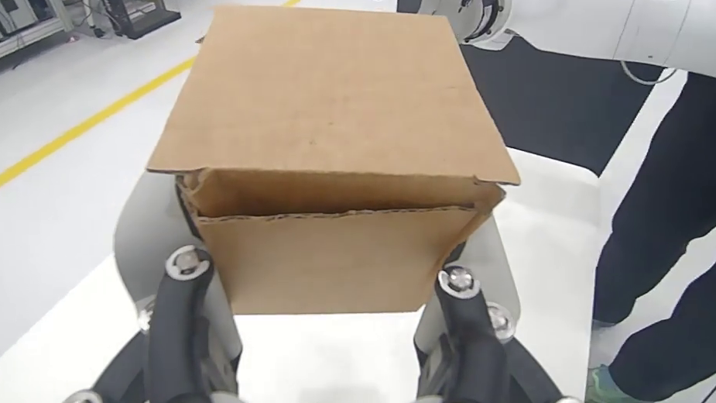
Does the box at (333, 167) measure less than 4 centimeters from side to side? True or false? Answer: False.
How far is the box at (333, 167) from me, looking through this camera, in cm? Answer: 8.3
